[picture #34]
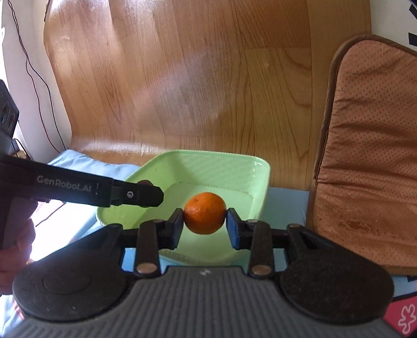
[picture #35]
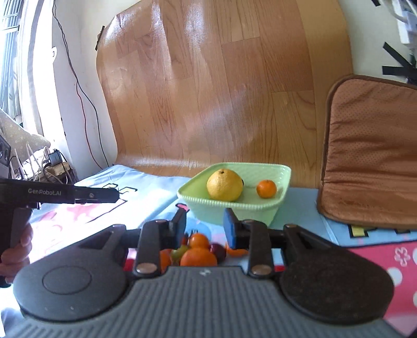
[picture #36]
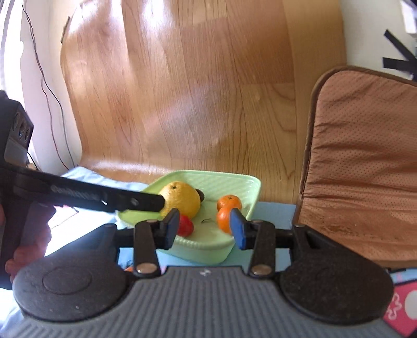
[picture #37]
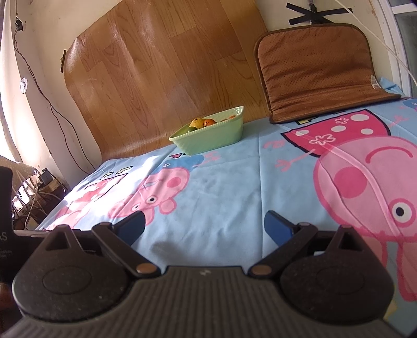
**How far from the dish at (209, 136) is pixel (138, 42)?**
about 41.6 centimeters

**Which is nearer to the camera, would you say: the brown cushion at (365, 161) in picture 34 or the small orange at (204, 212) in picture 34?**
the small orange

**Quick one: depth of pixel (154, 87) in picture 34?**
about 31.9 centimeters

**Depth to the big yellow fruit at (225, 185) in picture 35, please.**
about 33.3 centimeters

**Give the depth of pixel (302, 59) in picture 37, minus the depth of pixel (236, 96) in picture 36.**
11.4 centimeters

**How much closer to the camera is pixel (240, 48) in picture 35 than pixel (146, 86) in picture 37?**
24.3 centimeters

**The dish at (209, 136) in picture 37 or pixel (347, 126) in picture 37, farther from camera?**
the dish at (209, 136) in picture 37

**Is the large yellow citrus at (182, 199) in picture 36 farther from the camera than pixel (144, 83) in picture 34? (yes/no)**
no

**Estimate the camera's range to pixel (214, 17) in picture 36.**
about 24.7 centimeters

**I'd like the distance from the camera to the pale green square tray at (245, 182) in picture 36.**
about 31.1 centimeters

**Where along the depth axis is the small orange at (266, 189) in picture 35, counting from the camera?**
about 34.2 centimeters

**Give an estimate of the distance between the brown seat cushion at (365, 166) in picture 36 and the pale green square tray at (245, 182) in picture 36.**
about 21.3 centimeters

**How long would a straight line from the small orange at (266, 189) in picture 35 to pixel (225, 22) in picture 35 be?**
about 36.0 centimeters

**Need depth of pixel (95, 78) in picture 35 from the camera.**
about 62.6 centimeters

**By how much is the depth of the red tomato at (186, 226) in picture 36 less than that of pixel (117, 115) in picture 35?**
40.0 centimeters

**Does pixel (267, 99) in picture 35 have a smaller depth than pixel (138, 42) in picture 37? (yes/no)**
yes

